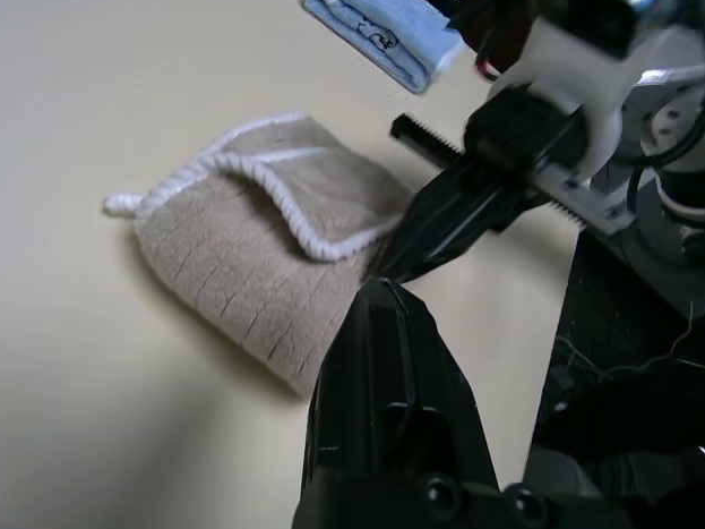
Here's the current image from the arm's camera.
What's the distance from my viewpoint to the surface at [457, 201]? ~22.2 centimetres
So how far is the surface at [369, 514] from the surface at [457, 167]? ~20.5 centimetres
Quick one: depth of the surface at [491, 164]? ~22.6 centimetres
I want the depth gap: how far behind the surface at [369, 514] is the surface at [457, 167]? ~18.0 centimetres
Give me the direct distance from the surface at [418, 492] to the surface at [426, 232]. ~16.5 centimetres
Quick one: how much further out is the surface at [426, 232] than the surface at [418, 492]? ~15.7 centimetres
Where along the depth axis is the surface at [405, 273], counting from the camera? ~21.5 centimetres
